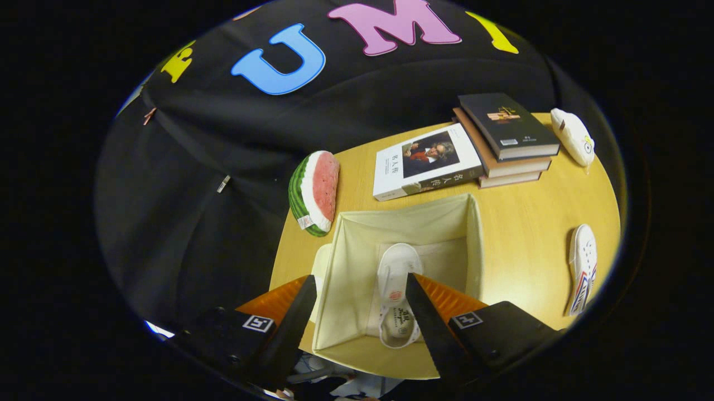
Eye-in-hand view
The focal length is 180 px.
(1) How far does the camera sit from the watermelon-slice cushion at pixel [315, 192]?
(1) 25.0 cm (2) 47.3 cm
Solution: 2
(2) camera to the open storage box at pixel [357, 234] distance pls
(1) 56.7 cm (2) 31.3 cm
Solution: 2
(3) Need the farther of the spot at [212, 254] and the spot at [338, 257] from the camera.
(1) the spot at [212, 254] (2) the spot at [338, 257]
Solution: 1
